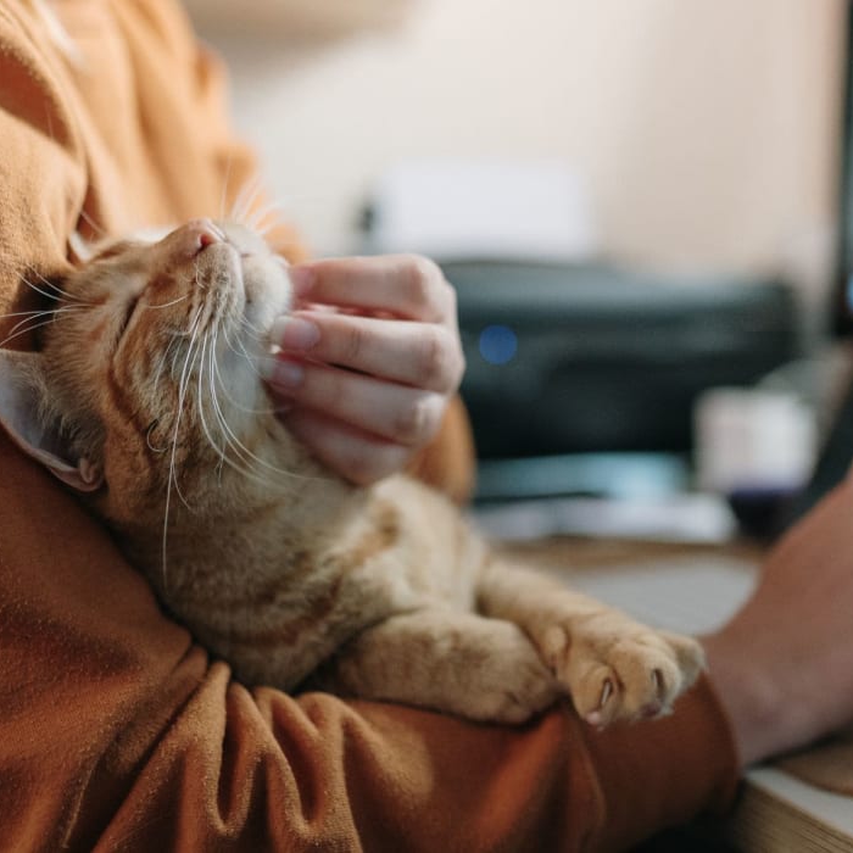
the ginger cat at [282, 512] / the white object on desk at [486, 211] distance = 0.87 metres
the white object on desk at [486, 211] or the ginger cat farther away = the white object on desk
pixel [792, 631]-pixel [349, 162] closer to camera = pixel [792, 631]
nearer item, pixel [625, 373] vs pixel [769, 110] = pixel [625, 373]
